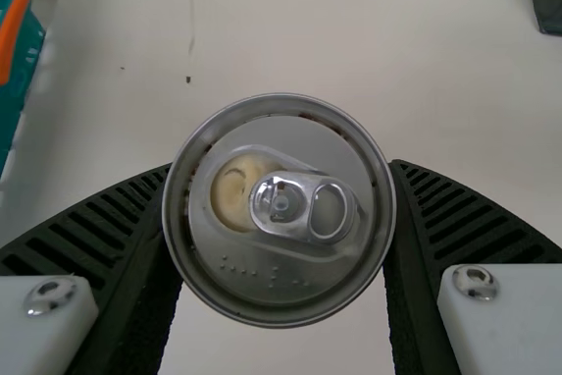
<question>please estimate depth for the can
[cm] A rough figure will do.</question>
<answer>9 cm</answer>
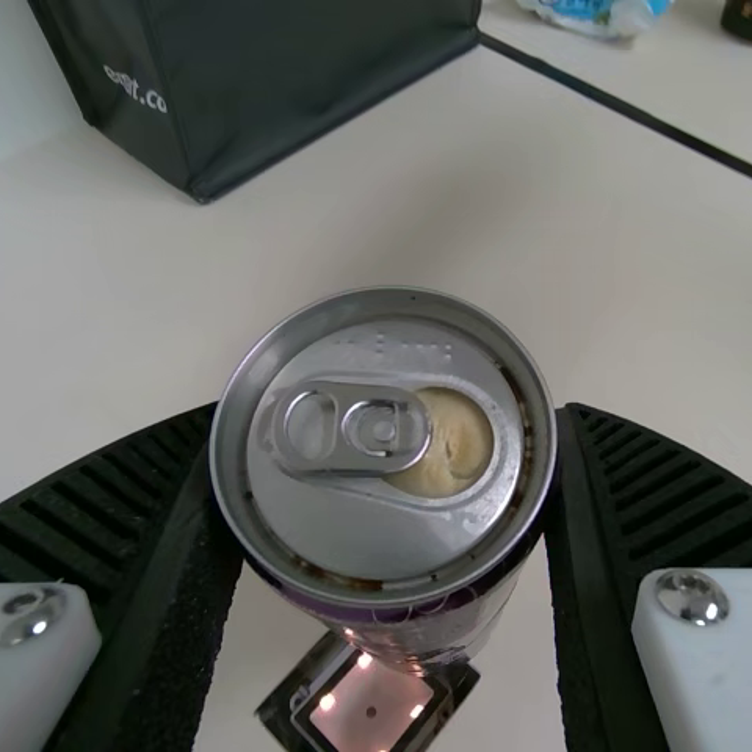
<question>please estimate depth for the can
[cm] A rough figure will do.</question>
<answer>10 cm</answer>
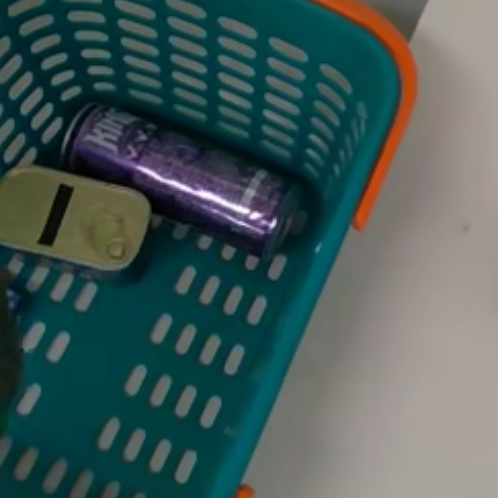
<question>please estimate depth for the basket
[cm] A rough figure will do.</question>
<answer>48 cm</answer>
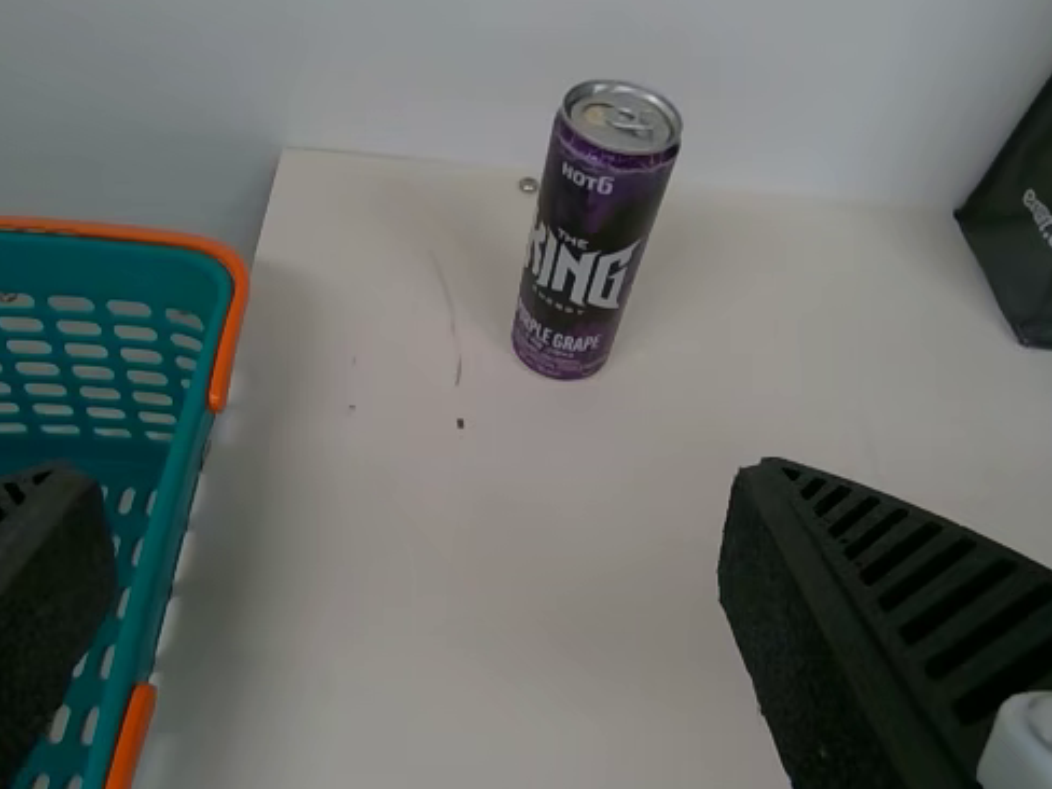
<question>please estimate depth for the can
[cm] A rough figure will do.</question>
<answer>36 cm</answer>
